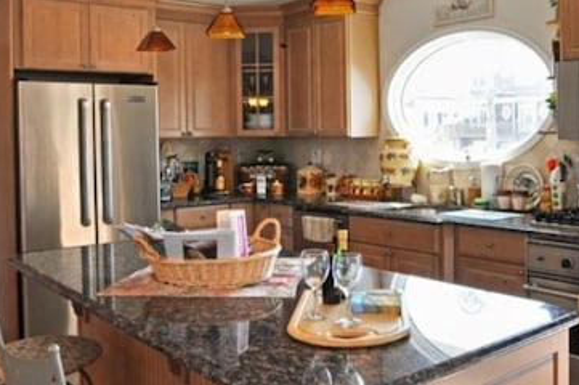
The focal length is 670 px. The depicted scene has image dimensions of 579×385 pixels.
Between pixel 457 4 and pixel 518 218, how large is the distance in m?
1.61

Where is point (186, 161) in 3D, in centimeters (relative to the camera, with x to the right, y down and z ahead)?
(-86, -27, 571)

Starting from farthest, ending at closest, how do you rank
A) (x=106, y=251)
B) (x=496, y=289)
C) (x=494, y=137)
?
(x=494, y=137) → (x=496, y=289) → (x=106, y=251)

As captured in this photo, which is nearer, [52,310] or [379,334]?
[379,334]

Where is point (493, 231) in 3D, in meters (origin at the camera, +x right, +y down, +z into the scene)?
(1.09, 0.21, 3.52)

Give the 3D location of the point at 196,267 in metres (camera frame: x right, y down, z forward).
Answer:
(-0.29, 0.23, 2.14)

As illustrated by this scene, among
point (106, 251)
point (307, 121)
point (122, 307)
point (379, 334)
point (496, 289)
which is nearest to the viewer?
point (379, 334)

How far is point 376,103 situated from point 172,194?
1756 mm

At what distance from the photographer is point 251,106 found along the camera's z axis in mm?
5548

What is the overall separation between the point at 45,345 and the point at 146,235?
69 cm

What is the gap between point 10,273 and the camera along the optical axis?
4.56m

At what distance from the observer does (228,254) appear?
218cm

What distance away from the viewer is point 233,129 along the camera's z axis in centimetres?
555

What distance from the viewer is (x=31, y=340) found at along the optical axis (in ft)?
8.81

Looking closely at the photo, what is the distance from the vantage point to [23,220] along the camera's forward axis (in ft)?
13.9

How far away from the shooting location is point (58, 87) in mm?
4295

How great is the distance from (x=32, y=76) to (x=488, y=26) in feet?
9.74

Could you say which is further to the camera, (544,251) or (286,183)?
(286,183)

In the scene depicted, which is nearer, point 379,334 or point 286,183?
point 379,334

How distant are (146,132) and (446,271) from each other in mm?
2235

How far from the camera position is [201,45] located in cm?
538

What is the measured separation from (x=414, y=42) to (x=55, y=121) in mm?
2495

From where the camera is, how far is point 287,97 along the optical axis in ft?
17.9
